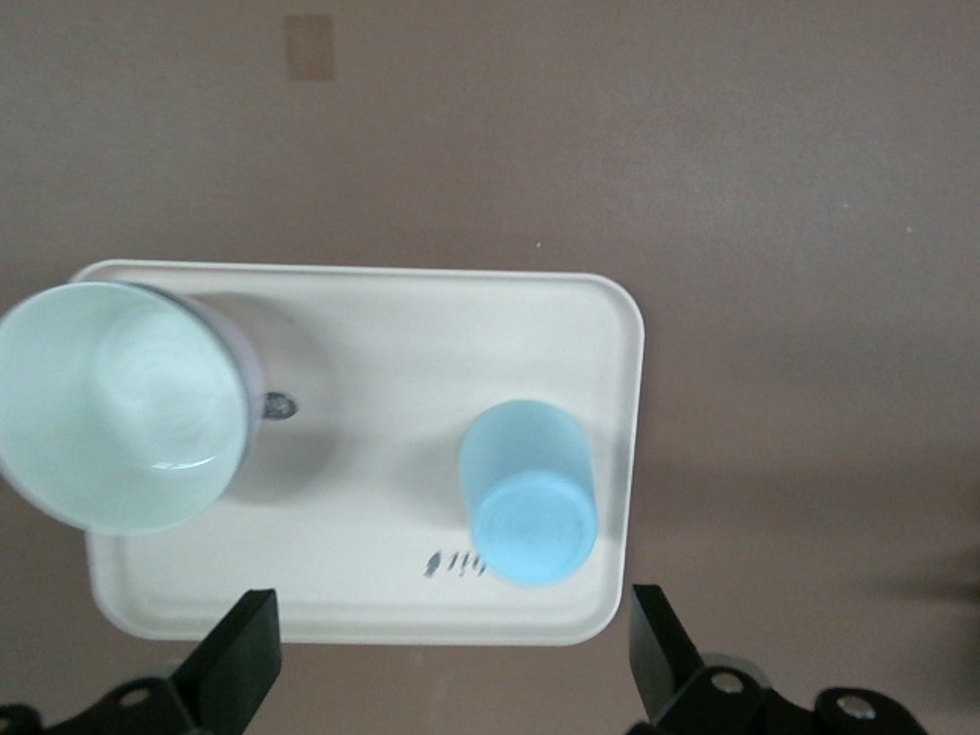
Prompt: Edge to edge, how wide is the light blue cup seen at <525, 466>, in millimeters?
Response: Around 57 millimeters across.

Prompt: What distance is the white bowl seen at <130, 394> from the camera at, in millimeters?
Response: Approximately 307 millimeters.

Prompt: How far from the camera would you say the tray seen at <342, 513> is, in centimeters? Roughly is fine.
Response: Its depth is about 34 centimeters.

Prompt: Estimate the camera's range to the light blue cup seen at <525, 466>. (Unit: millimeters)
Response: 265 millimeters.

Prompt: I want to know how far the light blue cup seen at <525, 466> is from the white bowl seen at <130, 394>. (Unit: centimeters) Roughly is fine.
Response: approx 21 centimeters

